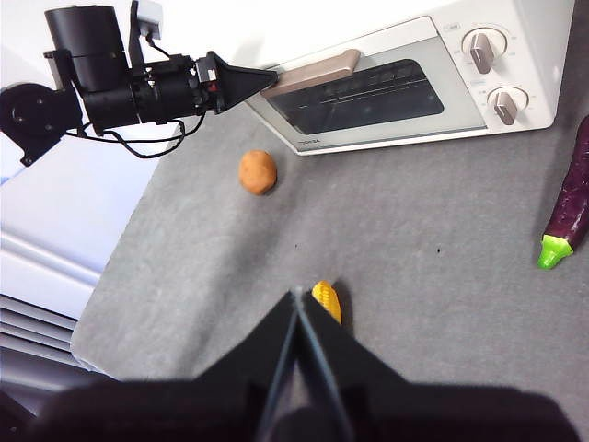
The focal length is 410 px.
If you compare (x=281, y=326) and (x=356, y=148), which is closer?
(x=281, y=326)

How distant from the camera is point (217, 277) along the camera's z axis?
26.85 inches

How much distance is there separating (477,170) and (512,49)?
0.520 feet

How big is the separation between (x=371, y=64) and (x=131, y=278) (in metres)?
0.650

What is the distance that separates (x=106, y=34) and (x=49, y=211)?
120.3 cm

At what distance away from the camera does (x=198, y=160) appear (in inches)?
36.05

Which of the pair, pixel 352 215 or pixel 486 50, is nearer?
pixel 486 50

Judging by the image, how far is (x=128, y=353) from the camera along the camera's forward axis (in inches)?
28.66

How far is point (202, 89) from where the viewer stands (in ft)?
1.540

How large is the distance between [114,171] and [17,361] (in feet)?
2.343

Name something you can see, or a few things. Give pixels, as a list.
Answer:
- corn [329,300]

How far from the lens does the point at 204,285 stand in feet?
2.273

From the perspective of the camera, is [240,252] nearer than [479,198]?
No

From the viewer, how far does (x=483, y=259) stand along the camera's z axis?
0.434 m

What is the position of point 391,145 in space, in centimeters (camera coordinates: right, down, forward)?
(12.7, -10.5, 58.9)

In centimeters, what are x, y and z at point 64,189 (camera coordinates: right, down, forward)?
(-81.9, -10.5, 144.2)

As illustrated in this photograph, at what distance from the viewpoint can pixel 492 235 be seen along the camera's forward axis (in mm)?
440

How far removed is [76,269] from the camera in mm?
1493
